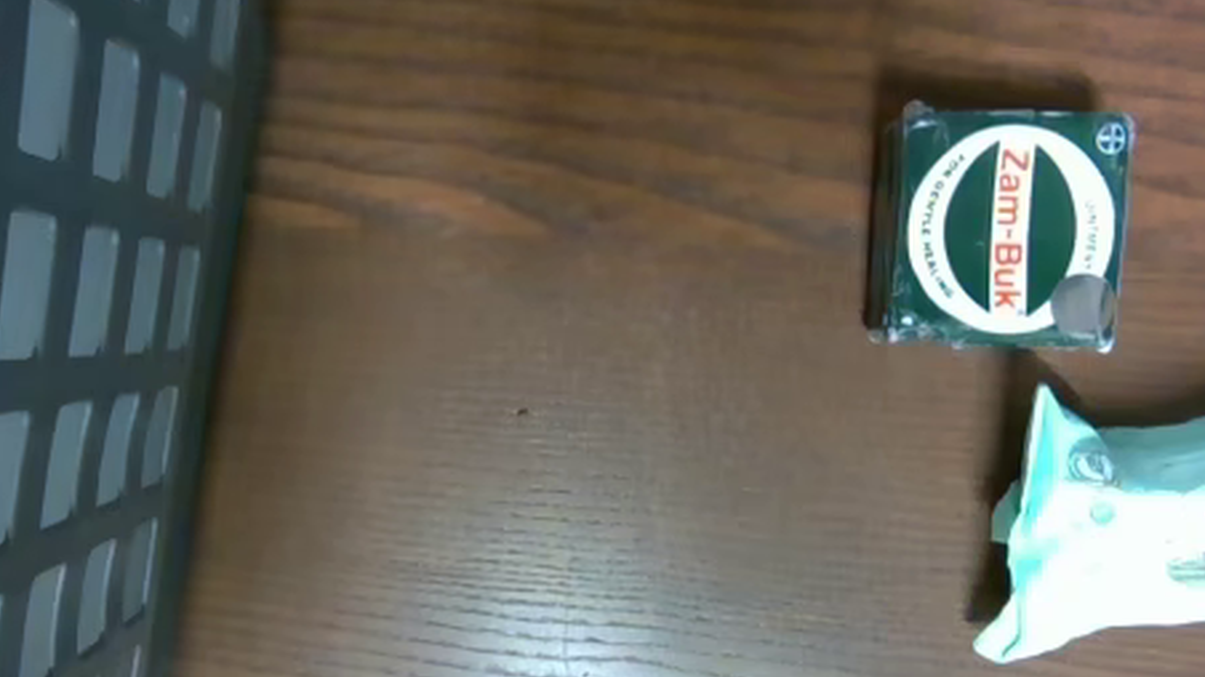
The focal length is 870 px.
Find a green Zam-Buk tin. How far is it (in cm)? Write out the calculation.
Position in the image: (1001, 230)
Opposite edges: (877, 218), (1124, 234)
Span in the image = √((1124 − 877)² + (234 − 218)²) = 248 px
True span ≈ 6.4 cm
Distance from the camera = focal length × true span ÷ span in the image = 870 × 6.4 ÷ 248 = 22.5 cm
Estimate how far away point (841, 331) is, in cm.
26.3
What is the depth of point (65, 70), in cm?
15.9
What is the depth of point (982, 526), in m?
0.266
